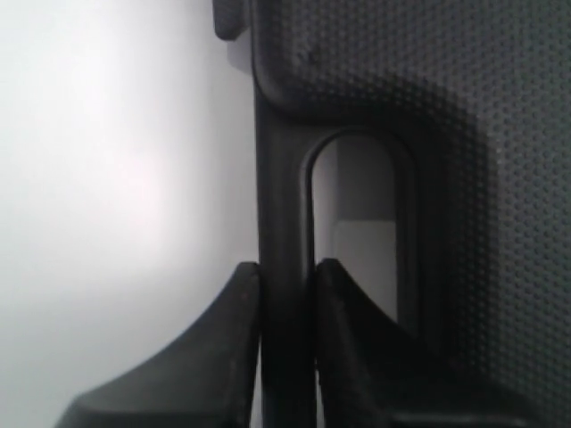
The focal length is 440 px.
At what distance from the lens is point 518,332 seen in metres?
0.090

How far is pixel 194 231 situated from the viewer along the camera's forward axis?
139 millimetres

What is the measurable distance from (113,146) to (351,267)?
0.084 m

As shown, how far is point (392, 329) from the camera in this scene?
0.082 m

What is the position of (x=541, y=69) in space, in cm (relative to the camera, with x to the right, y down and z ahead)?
(5.0, -2.4, 8.7)

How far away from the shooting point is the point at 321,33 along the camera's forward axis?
0.089m

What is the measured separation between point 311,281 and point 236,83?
6.6cm

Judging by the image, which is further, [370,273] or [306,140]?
[370,273]

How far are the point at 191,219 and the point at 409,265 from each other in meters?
0.068

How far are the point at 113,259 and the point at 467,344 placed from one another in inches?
4.15

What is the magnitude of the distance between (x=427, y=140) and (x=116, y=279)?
0.342 feet

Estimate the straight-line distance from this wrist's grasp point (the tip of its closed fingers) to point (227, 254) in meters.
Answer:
0.030

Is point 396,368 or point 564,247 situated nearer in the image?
point 396,368

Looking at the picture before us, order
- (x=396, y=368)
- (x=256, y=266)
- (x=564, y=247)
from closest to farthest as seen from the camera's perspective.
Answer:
(x=396, y=368) < (x=564, y=247) < (x=256, y=266)

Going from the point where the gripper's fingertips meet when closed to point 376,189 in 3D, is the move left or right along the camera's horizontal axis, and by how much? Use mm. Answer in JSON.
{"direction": "right", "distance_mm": 27}

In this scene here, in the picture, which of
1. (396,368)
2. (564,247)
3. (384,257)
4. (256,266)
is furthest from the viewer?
(384,257)

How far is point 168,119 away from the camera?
13.8 centimetres

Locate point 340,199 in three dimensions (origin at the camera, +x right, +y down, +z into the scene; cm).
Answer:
(1.8, 0.2, 13.6)

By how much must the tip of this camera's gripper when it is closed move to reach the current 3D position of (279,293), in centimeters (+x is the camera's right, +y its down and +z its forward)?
(-0.3, -0.8, -1.5)

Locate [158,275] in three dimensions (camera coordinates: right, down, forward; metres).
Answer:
(-0.040, 0.026, 0.141)

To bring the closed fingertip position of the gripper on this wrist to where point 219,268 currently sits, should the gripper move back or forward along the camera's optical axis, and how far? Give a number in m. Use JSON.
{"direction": "forward", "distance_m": 0.020}

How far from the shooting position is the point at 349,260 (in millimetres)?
137

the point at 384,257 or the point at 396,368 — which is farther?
the point at 384,257

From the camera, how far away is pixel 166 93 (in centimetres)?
13.7

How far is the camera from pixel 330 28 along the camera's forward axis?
88mm

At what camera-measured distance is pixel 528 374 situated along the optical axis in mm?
90

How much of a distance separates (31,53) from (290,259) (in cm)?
10.6
